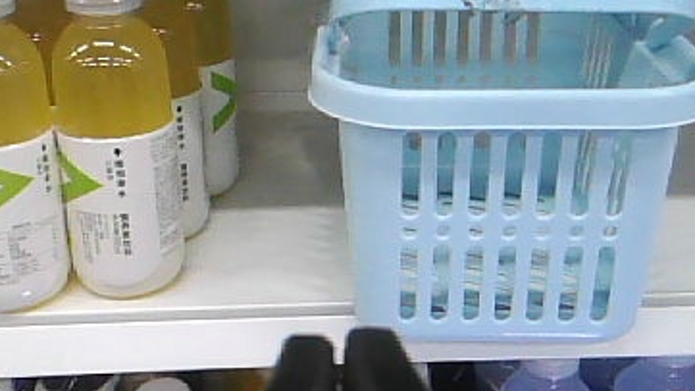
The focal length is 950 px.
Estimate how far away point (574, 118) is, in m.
0.429
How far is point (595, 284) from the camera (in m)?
0.500
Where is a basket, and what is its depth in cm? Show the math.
Pixel: (511, 112)
Opposite edges: (341, 149), (672, 149)
Size in the image = 672 − 341 = 331 px
Actual size ≈ 15.8 cm
Depth = focal length × actual size / size in the image = 950 × 15.8 / 331 = 45.3 cm
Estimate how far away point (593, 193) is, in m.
0.463
